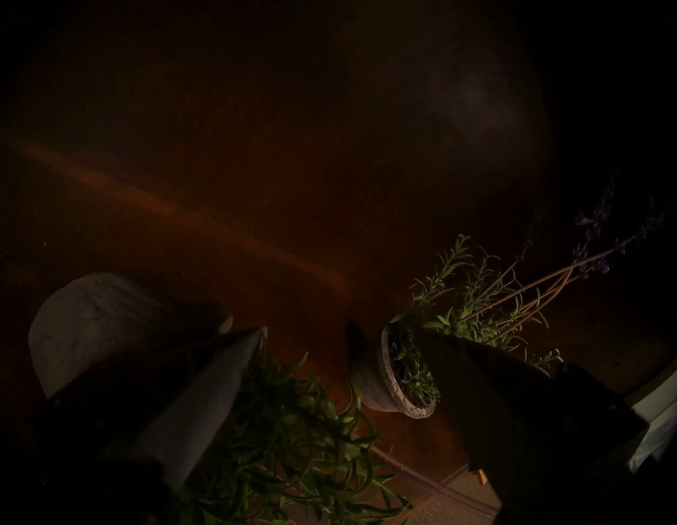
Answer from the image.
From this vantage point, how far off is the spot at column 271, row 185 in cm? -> about 23.0 cm
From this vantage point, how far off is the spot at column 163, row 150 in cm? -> about 18.2 cm
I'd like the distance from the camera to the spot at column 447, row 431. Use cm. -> about 34.9 cm
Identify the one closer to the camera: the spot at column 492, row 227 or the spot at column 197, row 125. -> the spot at column 197, row 125
